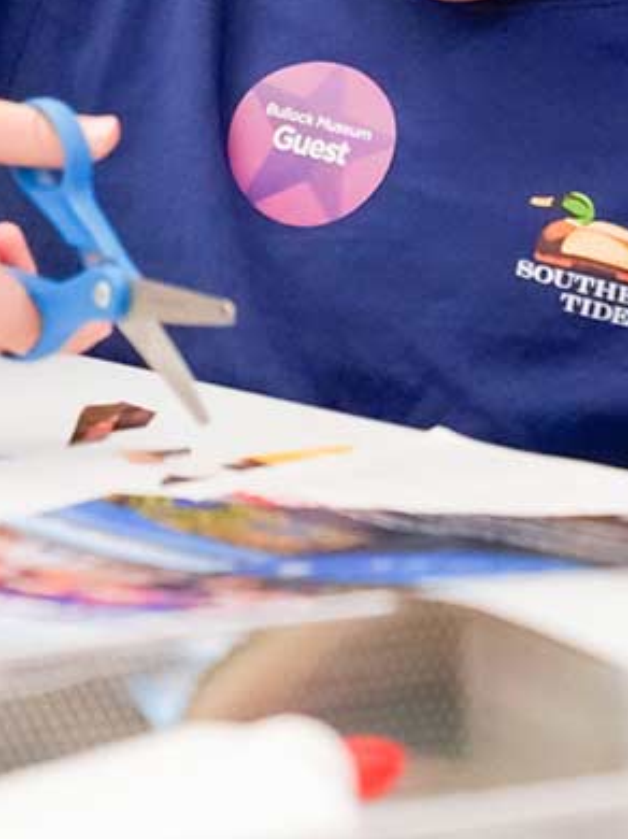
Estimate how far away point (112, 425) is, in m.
1.328
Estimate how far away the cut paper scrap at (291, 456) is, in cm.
128.5
